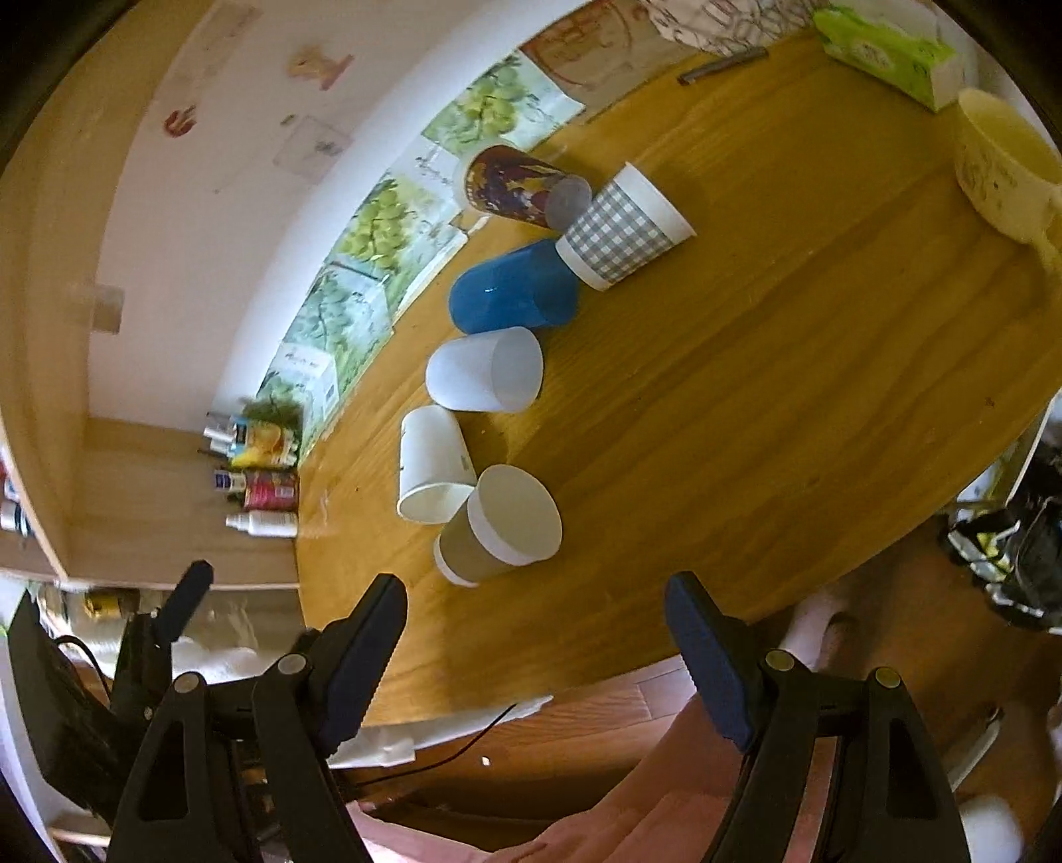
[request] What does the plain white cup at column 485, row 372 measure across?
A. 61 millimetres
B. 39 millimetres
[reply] A
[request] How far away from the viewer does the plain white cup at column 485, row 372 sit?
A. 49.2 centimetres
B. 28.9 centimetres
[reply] B
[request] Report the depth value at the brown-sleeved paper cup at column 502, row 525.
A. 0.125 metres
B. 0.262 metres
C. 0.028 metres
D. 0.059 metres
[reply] B
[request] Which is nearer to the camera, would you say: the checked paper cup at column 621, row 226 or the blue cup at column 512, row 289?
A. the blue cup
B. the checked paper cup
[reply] B
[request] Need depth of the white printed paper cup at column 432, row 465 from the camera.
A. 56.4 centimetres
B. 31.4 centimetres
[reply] B
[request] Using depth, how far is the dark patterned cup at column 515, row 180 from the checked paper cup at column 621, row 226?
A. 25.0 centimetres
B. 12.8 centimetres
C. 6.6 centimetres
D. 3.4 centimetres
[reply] B
